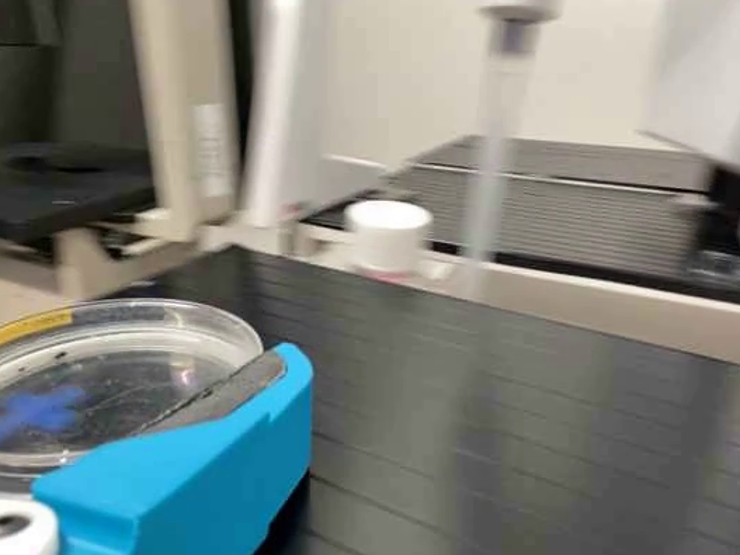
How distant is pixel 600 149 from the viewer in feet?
2.47

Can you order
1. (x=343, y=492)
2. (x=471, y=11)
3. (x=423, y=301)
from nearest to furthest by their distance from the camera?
1. (x=343, y=492)
2. (x=423, y=301)
3. (x=471, y=11)

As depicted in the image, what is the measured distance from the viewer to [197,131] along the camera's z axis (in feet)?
1.17

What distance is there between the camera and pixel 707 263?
1.162ft

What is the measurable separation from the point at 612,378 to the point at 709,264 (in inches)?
6.49

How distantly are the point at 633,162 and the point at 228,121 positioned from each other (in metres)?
0.46

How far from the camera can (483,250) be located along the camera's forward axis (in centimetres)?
32.7

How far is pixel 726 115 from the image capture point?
395 mm

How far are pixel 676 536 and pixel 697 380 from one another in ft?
0.30

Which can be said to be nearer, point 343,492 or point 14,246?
point 343,492

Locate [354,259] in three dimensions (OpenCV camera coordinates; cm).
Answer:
(-0.8, -1.0, 34.0)

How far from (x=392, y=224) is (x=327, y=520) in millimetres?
191

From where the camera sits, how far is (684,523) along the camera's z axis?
15.9cm

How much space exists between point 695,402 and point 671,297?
4.97 inches

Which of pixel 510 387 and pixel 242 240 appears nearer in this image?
pixel 510 387

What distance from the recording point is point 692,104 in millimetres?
452

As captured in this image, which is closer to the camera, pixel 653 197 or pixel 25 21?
pixel 25 21

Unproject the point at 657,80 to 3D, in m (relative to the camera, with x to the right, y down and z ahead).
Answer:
(0.238, -0.163, 0.534)

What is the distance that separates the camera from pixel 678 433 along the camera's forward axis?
0.648 feet

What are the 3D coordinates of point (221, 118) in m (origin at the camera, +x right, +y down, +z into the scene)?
(-0.087, -0.093, 0.375)

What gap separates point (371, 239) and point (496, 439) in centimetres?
15.5

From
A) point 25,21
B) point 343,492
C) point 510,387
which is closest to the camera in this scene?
point 343,492

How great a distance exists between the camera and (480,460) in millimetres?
182
